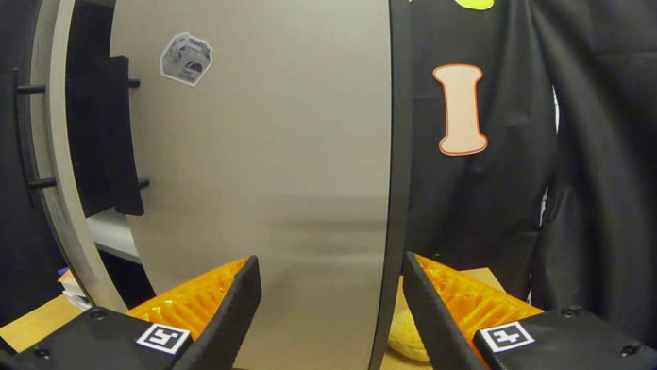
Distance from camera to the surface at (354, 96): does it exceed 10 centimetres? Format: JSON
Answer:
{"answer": true}
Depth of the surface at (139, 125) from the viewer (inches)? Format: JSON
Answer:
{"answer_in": 7.9}
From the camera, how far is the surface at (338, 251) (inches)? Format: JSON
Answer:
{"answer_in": 10.3}
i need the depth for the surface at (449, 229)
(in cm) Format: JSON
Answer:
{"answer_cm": 91.8}
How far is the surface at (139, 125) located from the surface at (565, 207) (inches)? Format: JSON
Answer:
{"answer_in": 40.3}
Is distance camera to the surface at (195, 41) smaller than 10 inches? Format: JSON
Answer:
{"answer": true}
